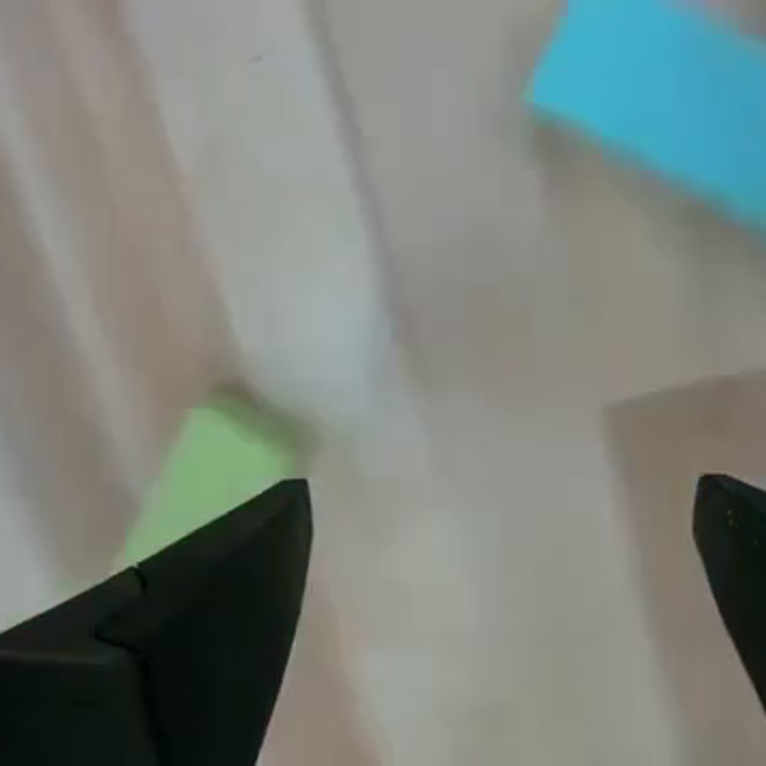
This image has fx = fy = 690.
**From the camera's view, which of the two is not the leftmost: the light green block at pixel x=196, y=479 or the long cyan bar at pixel x=752, y=139?
1: the light green block 2: the long cyan bar**
2

**If one sentence says the long cyan bar at pixel x=752, y=139 is not left of centre and another says the long cyan bar at pixel x=752, y=139 is not right of centre, which sentence is wrong, the second or the first?
1: the first 2: the second**
2

**Would the light green block at pixel x=196, y=479 have to move leftward in the picture to reach its centre?
1: no 2: yes**
1

